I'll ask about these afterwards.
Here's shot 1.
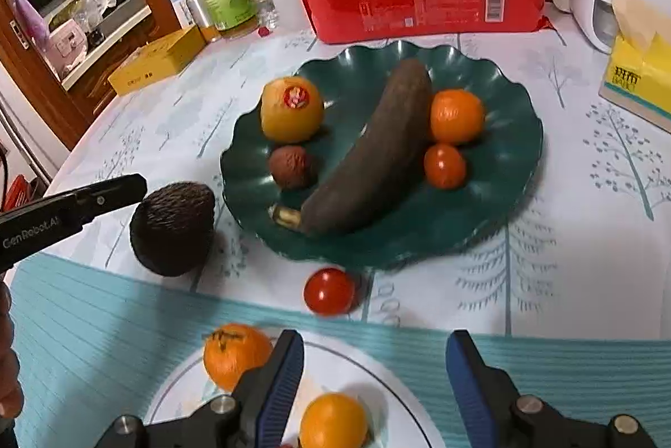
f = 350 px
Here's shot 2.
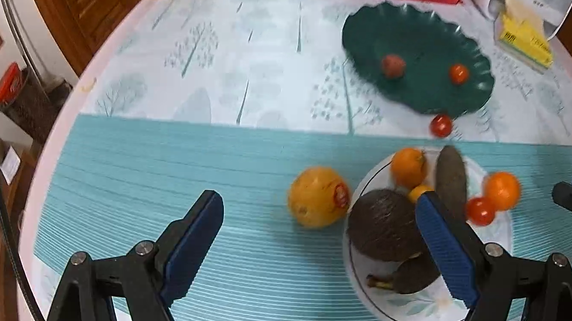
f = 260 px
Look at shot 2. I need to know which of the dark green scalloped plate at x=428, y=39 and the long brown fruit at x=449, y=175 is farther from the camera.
The dark green scalloped plate

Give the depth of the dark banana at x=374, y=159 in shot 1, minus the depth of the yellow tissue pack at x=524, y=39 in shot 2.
-183 millimeters

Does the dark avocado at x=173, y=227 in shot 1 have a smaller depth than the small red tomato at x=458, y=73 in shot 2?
Yes

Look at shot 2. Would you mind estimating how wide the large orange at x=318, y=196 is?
52 millimeters

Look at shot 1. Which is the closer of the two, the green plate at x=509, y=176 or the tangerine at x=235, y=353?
The tangerine

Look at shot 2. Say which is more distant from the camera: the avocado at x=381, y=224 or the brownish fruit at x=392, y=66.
The brownish fruit

